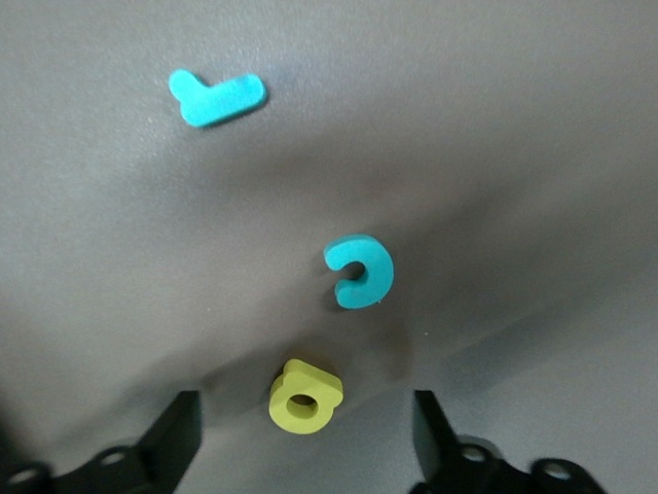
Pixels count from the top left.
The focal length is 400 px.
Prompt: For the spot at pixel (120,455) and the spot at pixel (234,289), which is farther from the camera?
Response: spot at pixel (234,289)

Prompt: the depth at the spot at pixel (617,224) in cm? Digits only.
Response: 14.7

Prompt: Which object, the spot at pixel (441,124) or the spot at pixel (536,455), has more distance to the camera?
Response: spot at pixel (536,455)

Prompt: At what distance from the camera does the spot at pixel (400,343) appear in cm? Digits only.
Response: 15.4

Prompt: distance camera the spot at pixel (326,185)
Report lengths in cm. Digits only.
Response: 13.5

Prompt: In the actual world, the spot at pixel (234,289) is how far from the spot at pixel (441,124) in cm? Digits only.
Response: 9.1

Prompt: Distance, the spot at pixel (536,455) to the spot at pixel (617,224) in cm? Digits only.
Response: 10.4

